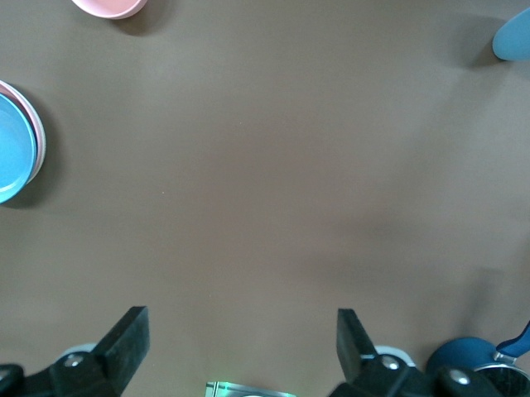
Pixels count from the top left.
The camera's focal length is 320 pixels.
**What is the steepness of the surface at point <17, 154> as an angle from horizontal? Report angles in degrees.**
Approximately 8 deg

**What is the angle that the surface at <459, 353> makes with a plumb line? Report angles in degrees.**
Approximately 3 deg

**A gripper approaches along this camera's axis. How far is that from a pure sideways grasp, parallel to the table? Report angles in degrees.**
Approximately 77 deg

